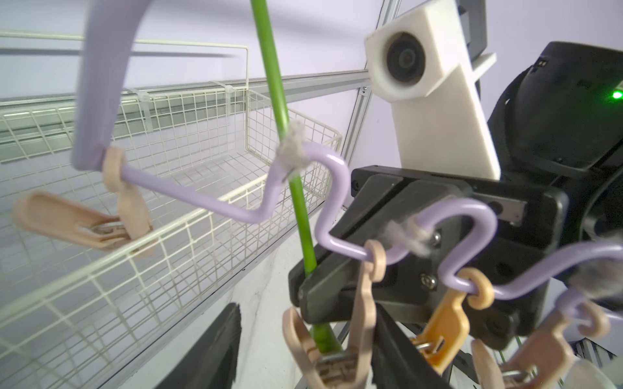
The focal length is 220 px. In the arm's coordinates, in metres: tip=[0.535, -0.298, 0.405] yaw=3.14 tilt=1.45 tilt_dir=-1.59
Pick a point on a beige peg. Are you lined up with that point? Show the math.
Beige peg: pixel (361, 324)
Spot straight below the gripper: (306, 315)
Error right in the picture ≈ 0.017 m
Error up in the picture ≈ -0.011 m
Picture right, in the arm's axes = (cos(yaw), sin(yaw)) = (cos(3.14), sin(3.14)) = (-1.000, 0.002)
Picture up, in the arm's axes = (-sin(yaw), cos(yaw)) = (-0.002, -1.000)
Move = error right × picture right + error up × picture up = 0.017 × (-1.000, 0.002) + (-0.011) × (-0.002, -1.000) = (-0.017, 0.011) m
Goal = tip + move = (0.535, -0.298) + (-0.017, 0.011) = (0.518, -0.287) m
Length of the move = √((-0.017)² + 0.011²) = 0.02025 m
Lined up (within 0.02 m)? 0.02025 ≥ 0.02, so no
